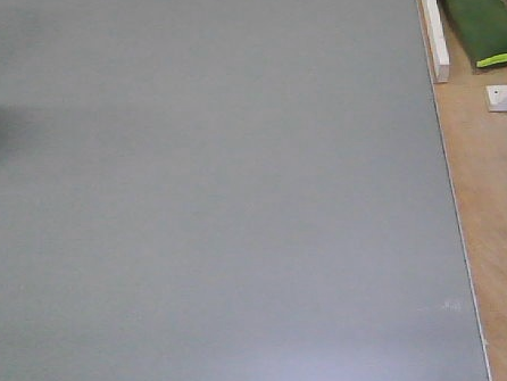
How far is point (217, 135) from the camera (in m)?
1.65
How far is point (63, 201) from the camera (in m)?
1.52
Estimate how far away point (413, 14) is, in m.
2.00
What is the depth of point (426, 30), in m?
1.88
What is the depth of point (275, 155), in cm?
160.9
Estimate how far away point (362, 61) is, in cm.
186.3
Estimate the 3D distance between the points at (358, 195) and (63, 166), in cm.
86.6
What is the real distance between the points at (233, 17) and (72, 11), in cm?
58.9
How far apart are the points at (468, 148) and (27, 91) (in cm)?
138.7
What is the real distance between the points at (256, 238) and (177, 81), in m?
0.65
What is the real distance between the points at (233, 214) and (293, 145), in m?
0.28
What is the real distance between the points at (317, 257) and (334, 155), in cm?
32.4
